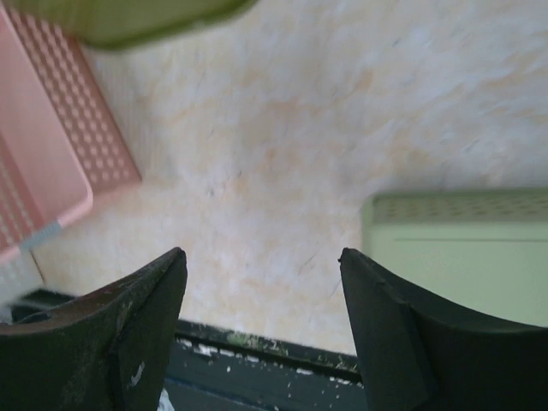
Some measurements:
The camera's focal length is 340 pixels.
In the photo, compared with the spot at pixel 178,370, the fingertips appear higher.
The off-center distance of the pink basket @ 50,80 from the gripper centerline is 22.3cm to the left.
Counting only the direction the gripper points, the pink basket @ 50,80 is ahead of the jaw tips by 23.5cm.
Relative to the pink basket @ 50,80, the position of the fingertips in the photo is lower.
